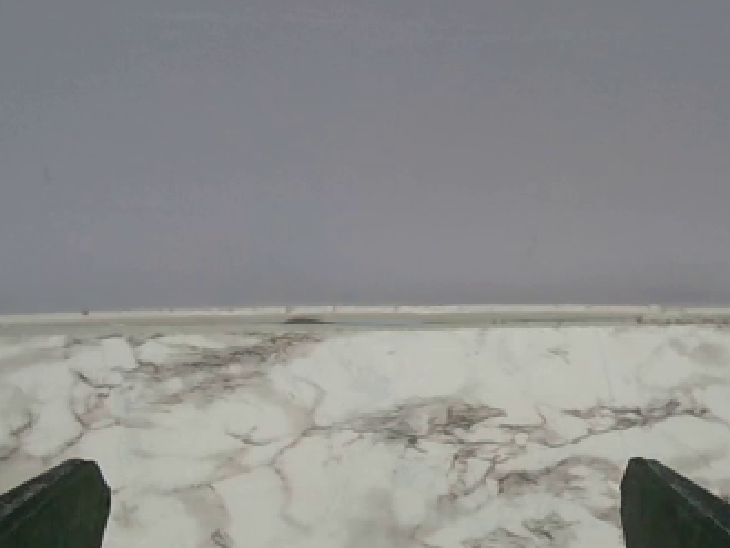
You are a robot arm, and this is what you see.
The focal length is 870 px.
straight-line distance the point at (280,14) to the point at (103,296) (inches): 10.2
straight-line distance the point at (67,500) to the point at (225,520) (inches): 16.2
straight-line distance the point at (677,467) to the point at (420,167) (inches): 10.1
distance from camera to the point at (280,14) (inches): 18.0
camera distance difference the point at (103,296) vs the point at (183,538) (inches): 4.0
